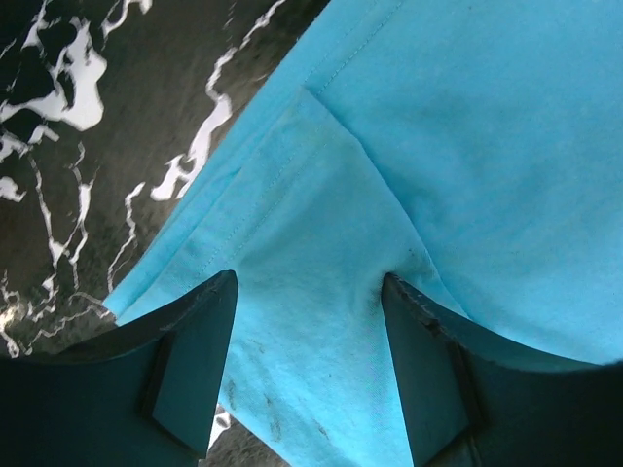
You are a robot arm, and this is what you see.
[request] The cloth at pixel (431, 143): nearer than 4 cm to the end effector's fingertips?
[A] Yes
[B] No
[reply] [B]
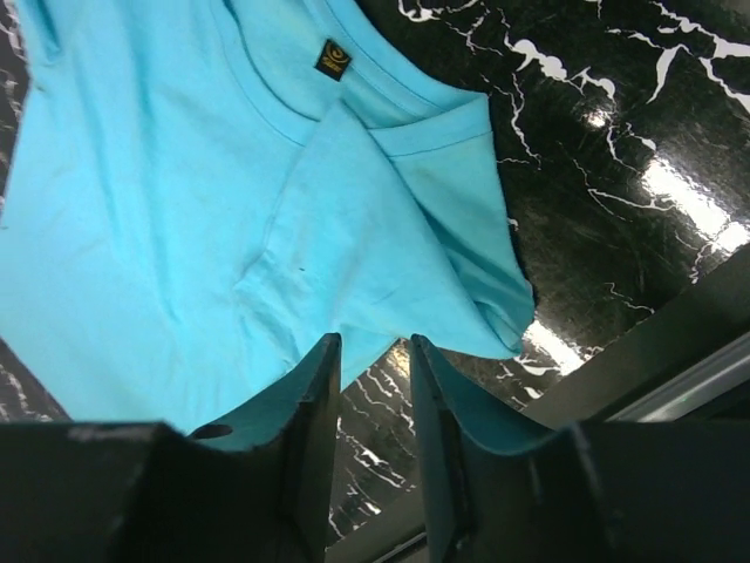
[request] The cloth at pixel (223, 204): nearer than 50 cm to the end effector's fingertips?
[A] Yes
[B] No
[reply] [A]
